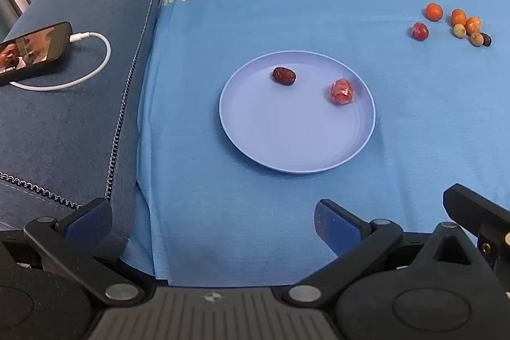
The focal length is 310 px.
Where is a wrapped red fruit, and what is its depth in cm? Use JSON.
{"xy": [342, 91], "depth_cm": 36.8}
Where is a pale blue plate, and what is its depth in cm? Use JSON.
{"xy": [258, 140], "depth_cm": 37.4}
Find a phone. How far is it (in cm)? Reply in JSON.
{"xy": [15, 58], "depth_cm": 28.8}
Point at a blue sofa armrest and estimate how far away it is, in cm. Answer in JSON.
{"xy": [57, 140], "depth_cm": 26.8}
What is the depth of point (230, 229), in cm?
31.6
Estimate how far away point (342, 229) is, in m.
0.11
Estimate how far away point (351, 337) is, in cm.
4.3
